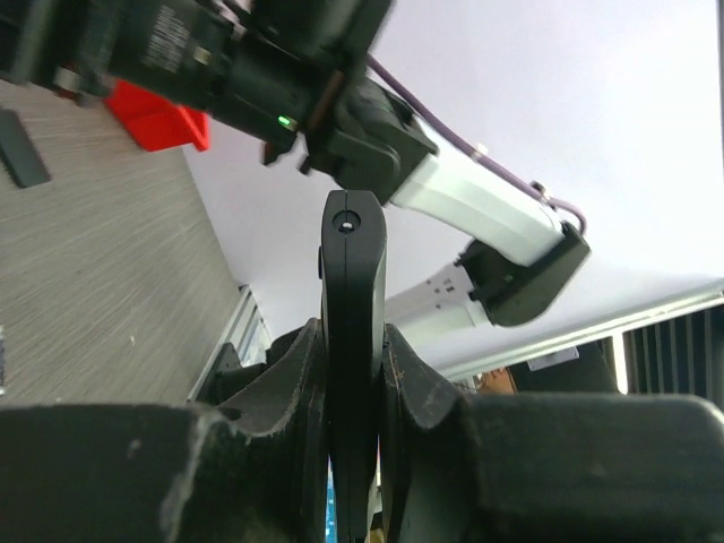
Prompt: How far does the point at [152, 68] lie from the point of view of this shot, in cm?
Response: 23.6 cm.

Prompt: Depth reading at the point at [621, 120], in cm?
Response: 77.8 cm.

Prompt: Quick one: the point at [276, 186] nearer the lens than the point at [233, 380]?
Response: No.

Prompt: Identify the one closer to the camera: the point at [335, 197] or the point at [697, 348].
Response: The point at [335, 197].

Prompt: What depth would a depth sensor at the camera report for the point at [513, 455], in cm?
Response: 3.2 cm.

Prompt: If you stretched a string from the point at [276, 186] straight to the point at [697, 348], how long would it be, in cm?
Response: 310.3 cm.

